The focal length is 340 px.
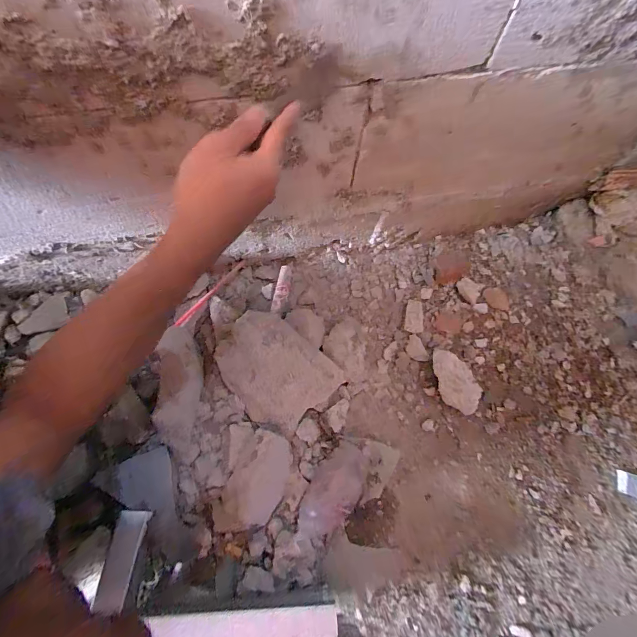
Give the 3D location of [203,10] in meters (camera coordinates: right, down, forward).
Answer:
(-0.090, -0.241, 0.266)

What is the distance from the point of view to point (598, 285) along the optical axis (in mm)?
689

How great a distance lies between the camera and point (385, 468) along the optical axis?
57.4 centimetres

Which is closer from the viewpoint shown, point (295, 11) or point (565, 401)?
point (295, 11)

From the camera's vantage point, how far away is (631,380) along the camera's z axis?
2.076 feet

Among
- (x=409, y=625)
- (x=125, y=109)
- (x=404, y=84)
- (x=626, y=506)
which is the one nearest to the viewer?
(x=125, y=109)

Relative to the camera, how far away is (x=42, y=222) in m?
0.44

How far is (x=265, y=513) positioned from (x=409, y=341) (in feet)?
1.24

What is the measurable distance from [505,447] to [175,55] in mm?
717

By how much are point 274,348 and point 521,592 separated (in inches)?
21.65

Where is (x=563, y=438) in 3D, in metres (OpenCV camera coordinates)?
(0.438, 0.214, 0.609)

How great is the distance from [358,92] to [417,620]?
2.372 feet

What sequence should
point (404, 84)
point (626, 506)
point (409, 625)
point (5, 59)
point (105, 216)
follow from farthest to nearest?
point (626, 506) > point (409, 625) > point (105, 216) > point (404, 84) > point (5, 59)

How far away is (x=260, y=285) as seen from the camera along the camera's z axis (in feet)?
2.14

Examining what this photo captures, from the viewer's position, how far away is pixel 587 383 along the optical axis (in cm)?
63.5

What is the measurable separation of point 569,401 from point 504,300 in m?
0.22

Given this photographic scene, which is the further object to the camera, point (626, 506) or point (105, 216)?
point (626, 506)

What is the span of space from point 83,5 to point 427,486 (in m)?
0.71

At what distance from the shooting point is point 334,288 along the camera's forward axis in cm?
67.2

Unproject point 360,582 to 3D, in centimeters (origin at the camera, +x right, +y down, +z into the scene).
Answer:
(6.6, 40.7, 53.1)

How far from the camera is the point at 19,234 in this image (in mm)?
454

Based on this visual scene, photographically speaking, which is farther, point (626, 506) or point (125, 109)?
point (626, 506)

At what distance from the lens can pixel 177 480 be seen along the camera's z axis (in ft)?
1.71
